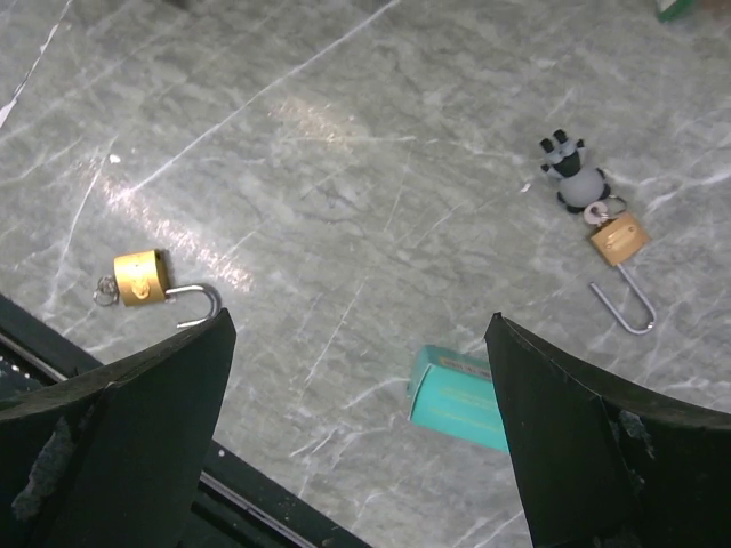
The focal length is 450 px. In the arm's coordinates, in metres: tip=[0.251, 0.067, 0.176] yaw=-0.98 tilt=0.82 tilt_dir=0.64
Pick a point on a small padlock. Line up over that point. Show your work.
Small padlock: pixel (141, 273)
Going straight down, the gripper lands at: (382, 283)
Gap right in the image: about -0.169 m
Gap up in the image: about 0.009 m
Image right, in the arm's axes = (cos(yaw), sin(yaw)) = (cos(-0.98), sin(-0.98)) = (0.557, -0.830)
Image up, in the arm's axes = (-sin(yaw), cos(yaw)) = (0.830, 0.557)
Move = gap right * image right + gap up * image up = -0.169 * (0.557, -0.830) + 0.009 * (0.830, 0.557) = (-0.087, 0.145) m
Goal = tip + move = (0.251, 0.067) + (-0.087, 0.145) = (0.164, 0.212) m
Length of the move = sqrt((-0.087)^2 + 0.145^2) = 0.169 m
Lined up before moving (within 0.02 m)? 0.169 >= 0.02, so no
